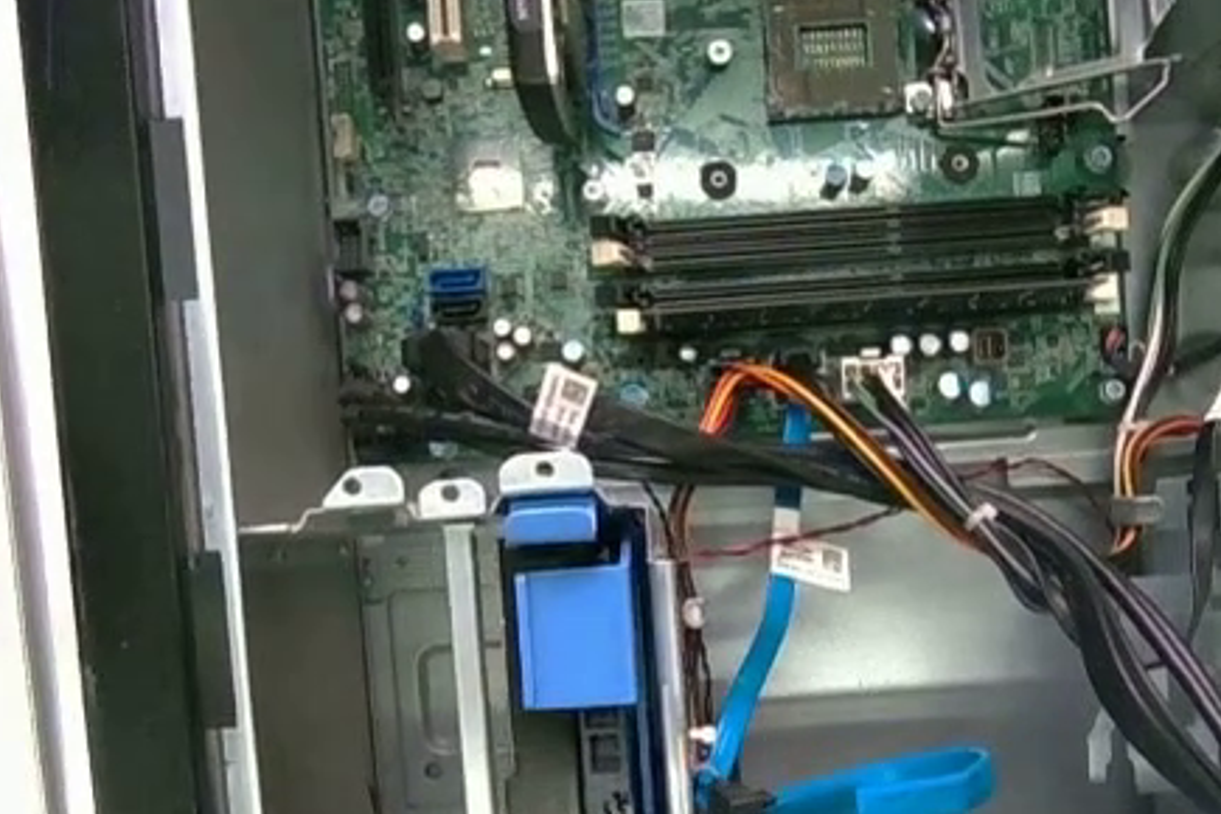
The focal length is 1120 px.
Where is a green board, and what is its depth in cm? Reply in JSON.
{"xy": [447, 181], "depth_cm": 34.5}
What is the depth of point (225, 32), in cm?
25.7
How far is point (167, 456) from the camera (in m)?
0.193
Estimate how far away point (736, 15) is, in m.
0.345
